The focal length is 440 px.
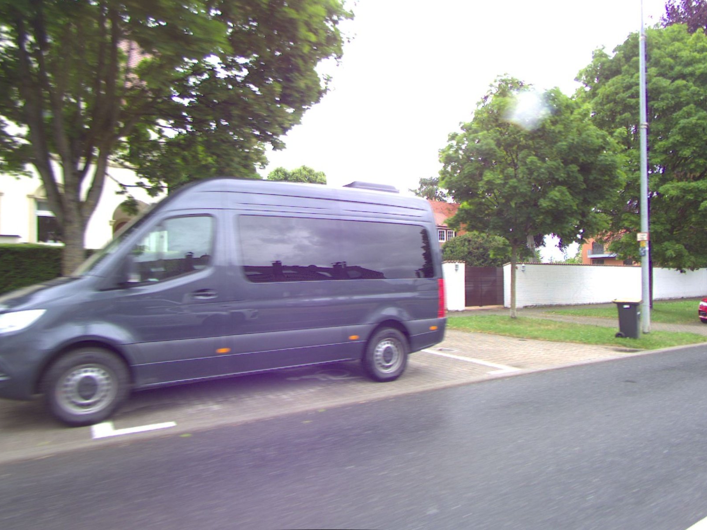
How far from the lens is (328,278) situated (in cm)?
548

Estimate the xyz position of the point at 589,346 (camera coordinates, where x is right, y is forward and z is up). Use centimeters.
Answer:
(475, 902, -159)

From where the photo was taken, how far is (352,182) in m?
6.33

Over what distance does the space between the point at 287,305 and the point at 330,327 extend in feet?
2.38

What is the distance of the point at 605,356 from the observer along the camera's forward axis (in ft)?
26.7

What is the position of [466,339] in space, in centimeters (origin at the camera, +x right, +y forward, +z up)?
(246, 967, -157)

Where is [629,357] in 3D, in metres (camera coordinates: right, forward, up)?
(4.95, 8.09, -1.60)

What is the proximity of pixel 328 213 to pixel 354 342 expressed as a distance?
5.50 ft

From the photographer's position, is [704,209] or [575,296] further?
[575,296]

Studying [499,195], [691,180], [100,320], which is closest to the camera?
[100,320]

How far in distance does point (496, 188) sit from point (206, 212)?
37.9ft

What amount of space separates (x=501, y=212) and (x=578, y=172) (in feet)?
7.29

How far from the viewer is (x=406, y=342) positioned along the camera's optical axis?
6.37 meters

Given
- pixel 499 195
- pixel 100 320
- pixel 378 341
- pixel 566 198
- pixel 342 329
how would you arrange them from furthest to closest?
1. pixel 499 195
2. pixel 566 198
3. pixel 378 341
4. pixel 342 329
5. pixel 100 320

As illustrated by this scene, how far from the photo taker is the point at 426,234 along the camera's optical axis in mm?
6615

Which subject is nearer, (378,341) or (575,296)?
(378,341)

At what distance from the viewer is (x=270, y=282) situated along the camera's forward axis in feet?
17.1

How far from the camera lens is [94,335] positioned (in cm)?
431

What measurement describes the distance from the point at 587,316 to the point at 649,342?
652 cm

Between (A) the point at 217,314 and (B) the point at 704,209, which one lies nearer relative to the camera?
(A) the point at 217,314

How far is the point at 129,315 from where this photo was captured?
429 centimetres

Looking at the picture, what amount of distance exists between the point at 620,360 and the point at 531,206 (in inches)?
226

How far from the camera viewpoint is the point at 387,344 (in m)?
5.99
